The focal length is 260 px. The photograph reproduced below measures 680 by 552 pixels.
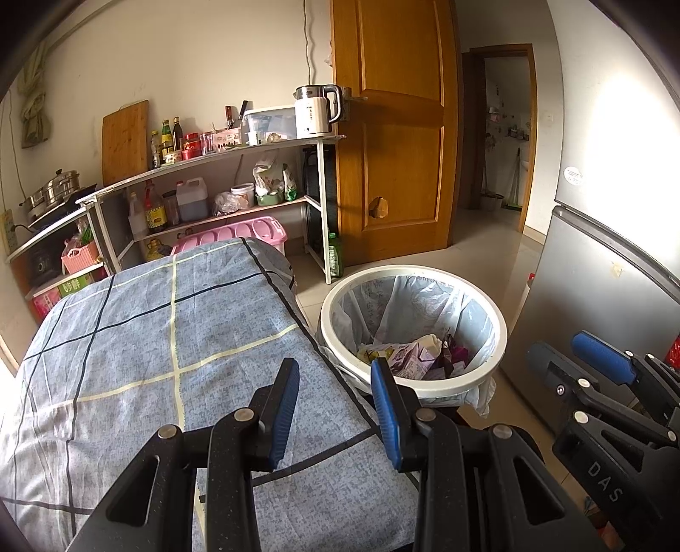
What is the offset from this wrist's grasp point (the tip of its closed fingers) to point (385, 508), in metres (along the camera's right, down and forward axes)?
(0.034, 0.115, 0.007)

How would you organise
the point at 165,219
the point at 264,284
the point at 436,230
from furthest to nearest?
1. the point at 436,230
2. the point at 165,219
3. the point at 264,284

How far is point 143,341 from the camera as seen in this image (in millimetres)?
283

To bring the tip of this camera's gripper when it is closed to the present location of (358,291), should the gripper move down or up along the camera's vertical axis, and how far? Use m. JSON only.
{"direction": "up", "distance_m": 0.044}

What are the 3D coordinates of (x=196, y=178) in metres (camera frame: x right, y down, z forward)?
(-0.708, -0.602, 1.085)

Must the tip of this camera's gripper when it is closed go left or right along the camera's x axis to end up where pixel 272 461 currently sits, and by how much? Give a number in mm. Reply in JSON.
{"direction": "left", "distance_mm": 18}

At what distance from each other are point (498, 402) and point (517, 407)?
81mm

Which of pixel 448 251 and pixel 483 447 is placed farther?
pixel 448 251

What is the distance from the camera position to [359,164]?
46.73 inches

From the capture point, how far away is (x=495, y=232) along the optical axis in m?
2.002

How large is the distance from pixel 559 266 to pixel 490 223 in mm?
2030

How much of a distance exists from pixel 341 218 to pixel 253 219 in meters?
0.467

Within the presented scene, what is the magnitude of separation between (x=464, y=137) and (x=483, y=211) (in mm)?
871

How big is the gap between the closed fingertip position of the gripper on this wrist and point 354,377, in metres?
0.128

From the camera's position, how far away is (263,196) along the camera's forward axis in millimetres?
1237

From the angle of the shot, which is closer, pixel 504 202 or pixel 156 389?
pixel 156 389

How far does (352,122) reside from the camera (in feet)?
3.445

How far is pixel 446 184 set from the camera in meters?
1.399

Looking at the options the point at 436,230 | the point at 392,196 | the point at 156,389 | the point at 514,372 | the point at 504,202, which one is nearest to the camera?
the point at 156,389

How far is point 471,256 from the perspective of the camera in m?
1.598

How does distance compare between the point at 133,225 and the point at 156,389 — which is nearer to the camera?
the point at 156,389

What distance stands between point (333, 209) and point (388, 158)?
411mm

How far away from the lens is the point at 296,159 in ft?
4.330

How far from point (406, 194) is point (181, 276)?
4.189 ft

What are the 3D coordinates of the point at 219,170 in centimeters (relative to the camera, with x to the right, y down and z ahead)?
(-64.4, -69.6, 120.6)

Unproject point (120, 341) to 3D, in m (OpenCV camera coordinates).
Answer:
(-0.316, 0.065, 0.279)

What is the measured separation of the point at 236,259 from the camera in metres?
0.471
